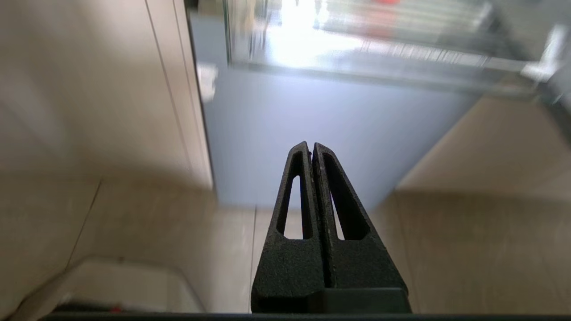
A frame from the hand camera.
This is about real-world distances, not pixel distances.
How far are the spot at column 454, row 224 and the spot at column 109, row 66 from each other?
about 130.3 cm
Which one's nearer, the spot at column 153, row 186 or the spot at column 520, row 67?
the spot at column 520, row 67
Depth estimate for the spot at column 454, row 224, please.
about 118.4 cm
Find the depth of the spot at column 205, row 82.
about 59.5 cm
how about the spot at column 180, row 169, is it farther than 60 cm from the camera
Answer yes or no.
yes
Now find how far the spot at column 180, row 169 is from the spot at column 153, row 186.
about 18.3 cm
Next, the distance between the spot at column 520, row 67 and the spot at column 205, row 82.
about 54.1 cm
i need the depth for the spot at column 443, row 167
about 102.1 cm
